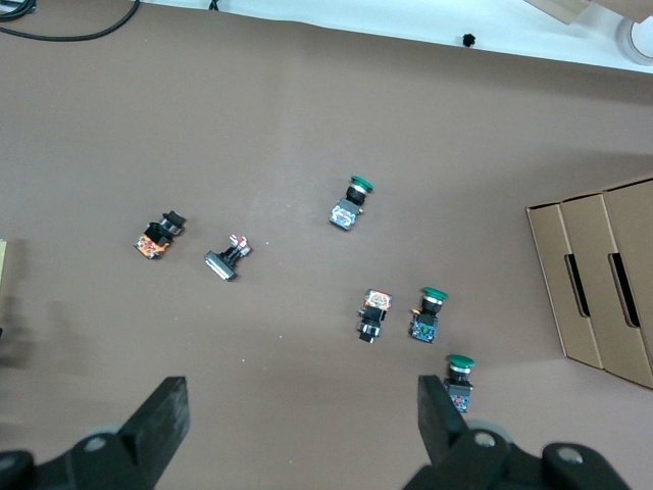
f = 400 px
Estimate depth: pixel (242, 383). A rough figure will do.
around 60 centimetres
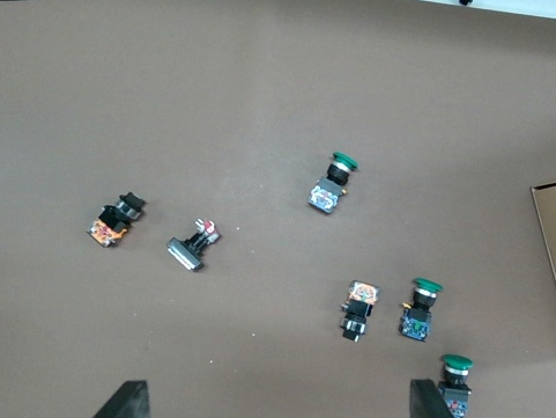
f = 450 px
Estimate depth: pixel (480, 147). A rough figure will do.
around 60 centimetres
